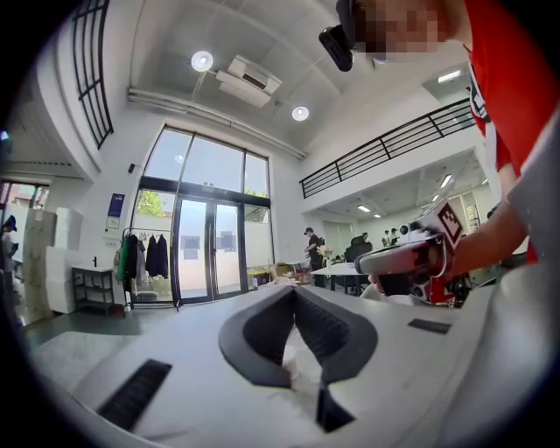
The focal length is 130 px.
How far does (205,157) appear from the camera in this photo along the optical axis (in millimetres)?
2881

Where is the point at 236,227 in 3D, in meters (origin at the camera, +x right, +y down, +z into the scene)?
(-1.192, 0.094, 3.105)

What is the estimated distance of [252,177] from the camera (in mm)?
3689

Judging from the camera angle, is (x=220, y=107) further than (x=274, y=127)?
No

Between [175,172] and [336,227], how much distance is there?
239.03 inches

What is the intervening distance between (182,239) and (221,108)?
3.560 m

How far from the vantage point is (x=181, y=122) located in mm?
2237

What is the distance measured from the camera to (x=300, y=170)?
475.9 centimetres

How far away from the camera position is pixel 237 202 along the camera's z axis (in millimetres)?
3214

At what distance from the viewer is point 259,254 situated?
10.888 feet

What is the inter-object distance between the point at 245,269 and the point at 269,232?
4.023 ft

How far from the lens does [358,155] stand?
302.9 centimetres

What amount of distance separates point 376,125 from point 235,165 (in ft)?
13.155

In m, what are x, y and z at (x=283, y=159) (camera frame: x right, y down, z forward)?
(-0.099, -2.172, 4.286)

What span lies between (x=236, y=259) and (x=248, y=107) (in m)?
4.403

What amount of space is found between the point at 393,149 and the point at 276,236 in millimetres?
3711

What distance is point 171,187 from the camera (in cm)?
221.2

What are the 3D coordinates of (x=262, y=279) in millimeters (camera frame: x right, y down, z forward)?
(-524, 1289, 2874)

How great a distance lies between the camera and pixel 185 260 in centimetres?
224.4

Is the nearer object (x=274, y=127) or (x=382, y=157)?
(x=382, y=157)
